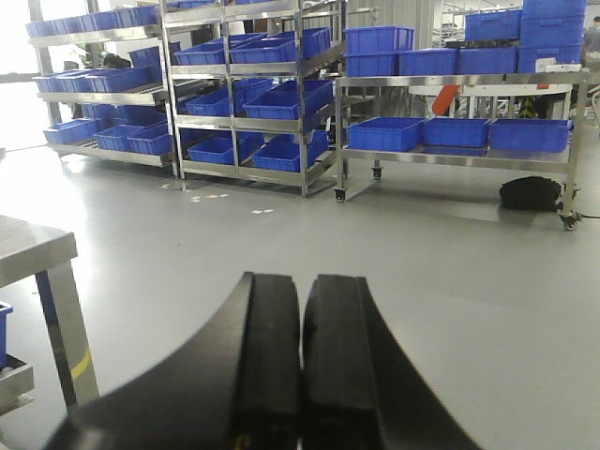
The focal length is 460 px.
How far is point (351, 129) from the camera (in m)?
3.025
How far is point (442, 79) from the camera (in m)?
2.618
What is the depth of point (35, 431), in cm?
130.8
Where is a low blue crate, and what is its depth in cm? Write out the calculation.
Pixel: (382, 133)
Endpoints: (348, 134), (421, 134)
Apparent size = 421 - 348 = 73 px
True size ≈ 48.0 cm
Distance from the camera = focal length · true size / apparent size = 460 · 48.0 / 73 = 302.5 cm
